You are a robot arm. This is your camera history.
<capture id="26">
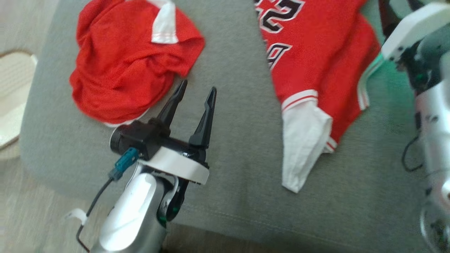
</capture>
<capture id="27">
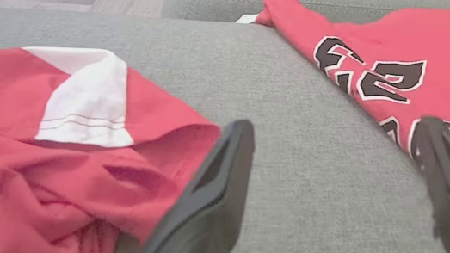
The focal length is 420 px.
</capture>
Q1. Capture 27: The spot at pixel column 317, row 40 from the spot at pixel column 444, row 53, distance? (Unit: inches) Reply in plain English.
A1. About 4.1 inches apart.

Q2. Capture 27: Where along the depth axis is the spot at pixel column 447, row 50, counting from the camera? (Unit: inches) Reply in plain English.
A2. Roughly 11.9 inches from the viewpoint.

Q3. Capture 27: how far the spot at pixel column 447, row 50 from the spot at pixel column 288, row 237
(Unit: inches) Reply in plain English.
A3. About 8.1 inches apart.

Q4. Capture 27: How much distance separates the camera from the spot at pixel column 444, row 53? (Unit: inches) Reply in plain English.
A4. Depth: 11.8 inches.

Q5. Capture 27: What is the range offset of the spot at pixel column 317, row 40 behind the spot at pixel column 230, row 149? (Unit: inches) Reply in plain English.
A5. Approximately 9.7 inches.

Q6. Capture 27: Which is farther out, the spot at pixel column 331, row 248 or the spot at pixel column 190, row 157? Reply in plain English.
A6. The spot at pixel column 190, row 157 is the more distant one.

